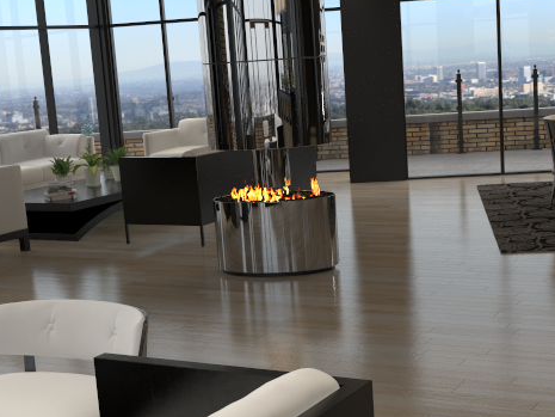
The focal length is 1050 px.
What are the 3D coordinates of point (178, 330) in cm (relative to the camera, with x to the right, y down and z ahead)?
(-57, 70, 606)

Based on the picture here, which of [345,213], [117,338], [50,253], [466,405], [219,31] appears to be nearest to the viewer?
[117,338]

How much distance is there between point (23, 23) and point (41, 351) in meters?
9.31

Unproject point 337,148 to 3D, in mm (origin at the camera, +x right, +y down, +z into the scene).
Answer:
(767, -759, 13543)

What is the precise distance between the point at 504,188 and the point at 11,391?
315 inches

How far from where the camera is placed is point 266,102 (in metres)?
7.14

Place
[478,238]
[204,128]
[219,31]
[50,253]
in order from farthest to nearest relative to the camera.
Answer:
[204,128], [50,253], [478,238], [219,31]

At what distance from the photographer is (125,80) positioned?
13.8 metres

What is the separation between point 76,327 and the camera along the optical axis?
3.87 m

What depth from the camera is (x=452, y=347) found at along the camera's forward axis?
532 centimetres

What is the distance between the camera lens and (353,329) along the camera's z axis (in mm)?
5805

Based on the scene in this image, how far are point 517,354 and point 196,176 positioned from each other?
13.5 ft

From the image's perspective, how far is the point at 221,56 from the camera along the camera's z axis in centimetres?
721

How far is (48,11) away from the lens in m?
12.9

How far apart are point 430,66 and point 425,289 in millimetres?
5885

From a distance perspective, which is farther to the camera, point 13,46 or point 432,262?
point 13,46

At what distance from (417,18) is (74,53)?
4333 mm

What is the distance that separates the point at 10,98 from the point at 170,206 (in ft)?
14.3

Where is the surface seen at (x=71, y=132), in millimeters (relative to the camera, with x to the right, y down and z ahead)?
(-2579, -947, 13297)

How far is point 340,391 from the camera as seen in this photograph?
2.40 meters

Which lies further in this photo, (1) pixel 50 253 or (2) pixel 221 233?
(1) pixel 50 253

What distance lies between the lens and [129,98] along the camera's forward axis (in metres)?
13.9

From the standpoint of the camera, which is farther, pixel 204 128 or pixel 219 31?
pixel 204 128
